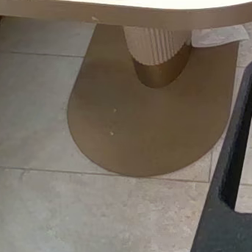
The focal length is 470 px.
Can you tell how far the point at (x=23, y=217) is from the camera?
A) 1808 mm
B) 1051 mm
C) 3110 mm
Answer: B) 1051 mm
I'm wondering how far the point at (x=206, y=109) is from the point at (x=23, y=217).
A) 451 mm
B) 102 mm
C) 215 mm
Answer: A) 451 mm
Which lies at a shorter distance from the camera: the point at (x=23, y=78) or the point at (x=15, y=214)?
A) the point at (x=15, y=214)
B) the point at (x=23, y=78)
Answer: A) the point at (x=15, y=214)
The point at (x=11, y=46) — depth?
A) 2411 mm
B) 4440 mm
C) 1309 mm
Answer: C) 1309 mm
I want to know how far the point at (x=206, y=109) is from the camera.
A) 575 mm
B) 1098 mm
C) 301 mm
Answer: B) 1098 mm
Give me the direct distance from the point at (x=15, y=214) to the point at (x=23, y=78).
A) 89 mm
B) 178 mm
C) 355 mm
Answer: C) 355 mm
